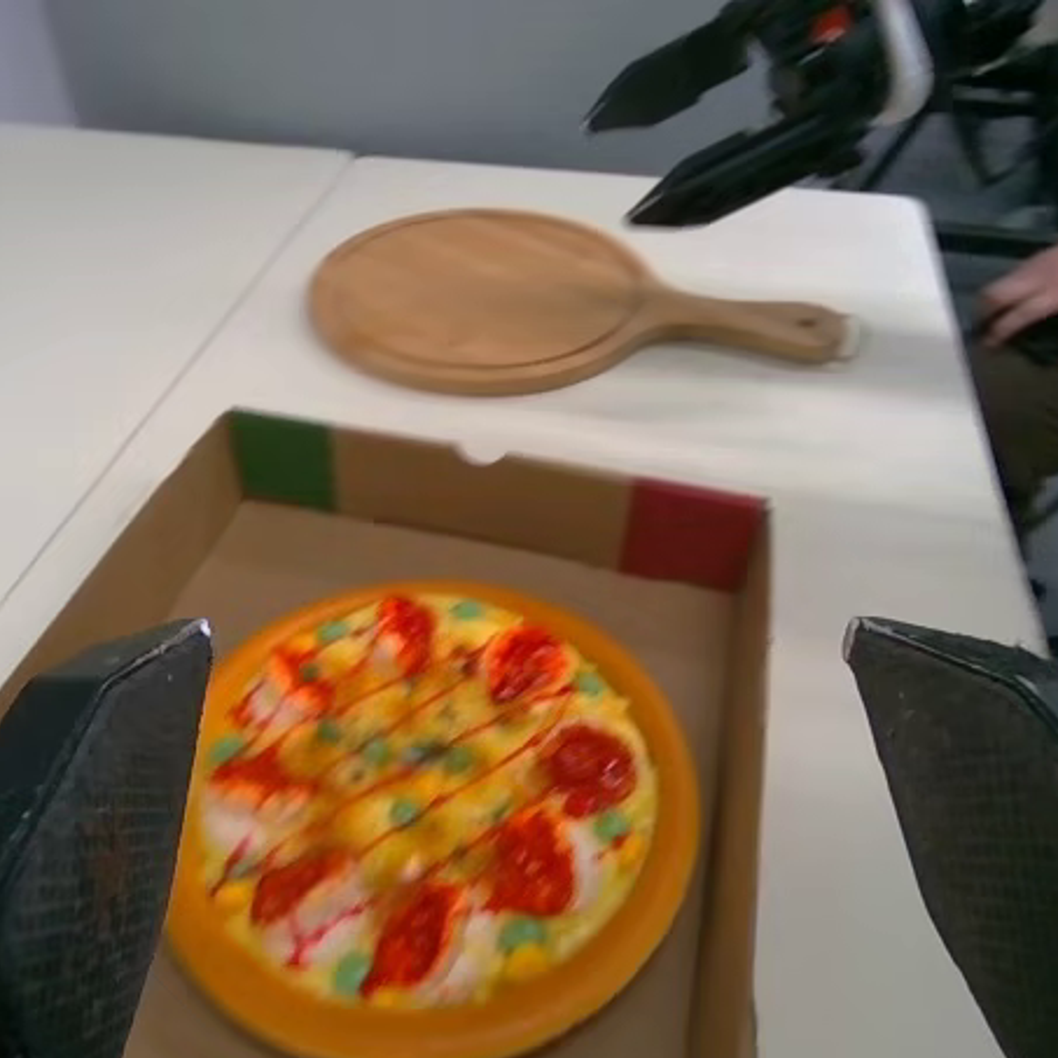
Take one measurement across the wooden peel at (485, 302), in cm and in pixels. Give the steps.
Physical size ≈ 25.7 cm
Endpoints: (311, 302), (785, 302)
Size in the image = 785 - 311 = 474 px
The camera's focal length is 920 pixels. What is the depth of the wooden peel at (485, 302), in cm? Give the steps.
Depth = focal length × physical size / size in the image = 920 × 25.7 / 474 = 49.9 cm
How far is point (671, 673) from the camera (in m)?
0.330
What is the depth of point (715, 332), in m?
0.481
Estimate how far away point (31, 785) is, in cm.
6.3
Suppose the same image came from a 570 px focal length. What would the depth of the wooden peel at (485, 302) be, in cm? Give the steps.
Depth = focal length × physical size / size in the image = 570 × 25.7 / 474 = 30.9 cm
